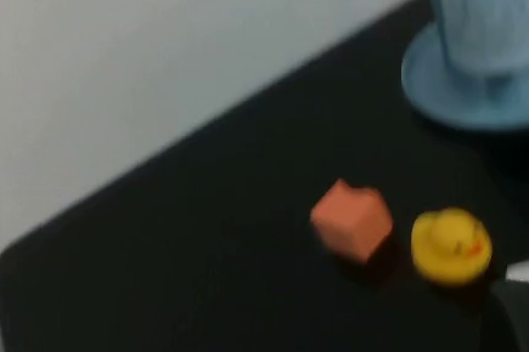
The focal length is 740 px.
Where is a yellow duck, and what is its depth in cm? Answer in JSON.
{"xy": [450, 243], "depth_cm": 46.4}
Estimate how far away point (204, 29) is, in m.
0.699
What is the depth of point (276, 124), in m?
0.695
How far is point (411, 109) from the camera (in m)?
0.629
